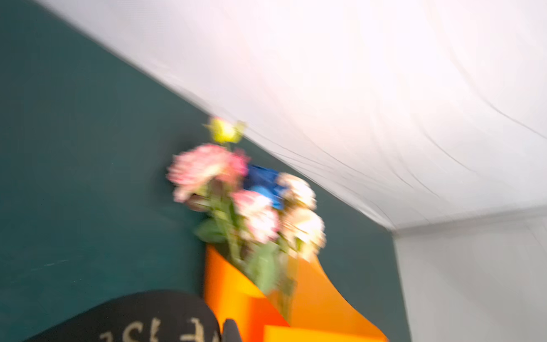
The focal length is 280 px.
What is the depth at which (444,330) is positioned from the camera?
763 millimetres

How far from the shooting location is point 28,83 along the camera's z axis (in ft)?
0.722

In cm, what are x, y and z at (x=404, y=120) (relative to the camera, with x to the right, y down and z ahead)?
(17.6, -6.5, 43.5)

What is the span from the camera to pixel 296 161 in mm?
534

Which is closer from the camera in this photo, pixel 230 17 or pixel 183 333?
pixel 183 333

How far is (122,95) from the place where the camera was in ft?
0.962

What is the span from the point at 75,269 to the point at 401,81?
1.295 feet

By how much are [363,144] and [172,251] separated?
0.342 meters

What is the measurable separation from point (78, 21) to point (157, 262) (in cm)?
24.8

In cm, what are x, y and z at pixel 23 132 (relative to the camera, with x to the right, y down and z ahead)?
(-21.7, -3.2, 20.7)

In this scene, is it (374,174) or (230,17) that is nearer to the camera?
(230,17)

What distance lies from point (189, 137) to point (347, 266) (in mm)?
417

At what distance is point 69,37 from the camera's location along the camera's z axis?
261 millimetres

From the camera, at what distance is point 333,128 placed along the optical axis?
448 millimetres

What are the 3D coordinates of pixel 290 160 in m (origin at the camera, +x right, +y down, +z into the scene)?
(0.026, -0.018, 0.529)

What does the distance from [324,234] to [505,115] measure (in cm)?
30.1

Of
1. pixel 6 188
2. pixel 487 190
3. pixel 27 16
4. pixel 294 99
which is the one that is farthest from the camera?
pixel 487 190

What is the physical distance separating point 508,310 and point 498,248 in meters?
0.126

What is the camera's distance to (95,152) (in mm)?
252

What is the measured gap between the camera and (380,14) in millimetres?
287

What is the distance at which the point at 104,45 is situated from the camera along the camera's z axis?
28.9 centimetres

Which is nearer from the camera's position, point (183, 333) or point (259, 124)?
point (183, 333)

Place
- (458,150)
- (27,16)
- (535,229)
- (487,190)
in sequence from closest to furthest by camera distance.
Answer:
(27,16) → (458,150) → (487,190) → (535,229)
